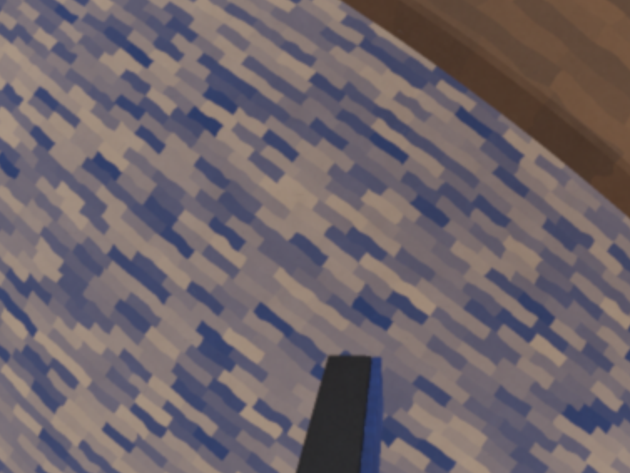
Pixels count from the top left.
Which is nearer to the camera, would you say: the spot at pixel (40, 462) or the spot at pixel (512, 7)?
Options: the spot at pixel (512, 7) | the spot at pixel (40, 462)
the spot at pixel (512, 7)

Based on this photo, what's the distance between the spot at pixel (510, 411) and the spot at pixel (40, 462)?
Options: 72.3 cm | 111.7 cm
72.3 cm

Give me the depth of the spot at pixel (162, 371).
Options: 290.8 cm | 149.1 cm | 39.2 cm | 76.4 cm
76.4 cm

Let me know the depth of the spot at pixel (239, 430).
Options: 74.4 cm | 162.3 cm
74.4 cm

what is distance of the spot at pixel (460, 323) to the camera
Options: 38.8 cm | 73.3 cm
73.3 cm

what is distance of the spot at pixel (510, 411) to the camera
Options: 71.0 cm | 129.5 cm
71.0 cm

